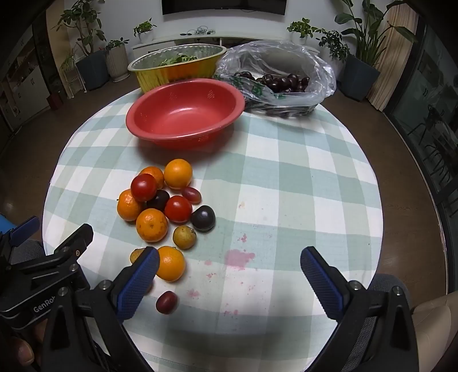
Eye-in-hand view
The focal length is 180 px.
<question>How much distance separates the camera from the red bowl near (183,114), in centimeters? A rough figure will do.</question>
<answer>31</answer>
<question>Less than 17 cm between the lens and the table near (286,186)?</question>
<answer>No</answer>
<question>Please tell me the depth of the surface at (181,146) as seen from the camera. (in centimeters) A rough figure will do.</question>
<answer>24</answer>
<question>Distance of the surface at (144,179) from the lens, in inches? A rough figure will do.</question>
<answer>7</answer>
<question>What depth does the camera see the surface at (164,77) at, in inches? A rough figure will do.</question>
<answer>11</answer>
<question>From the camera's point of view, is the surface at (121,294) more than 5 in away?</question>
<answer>No</answer>
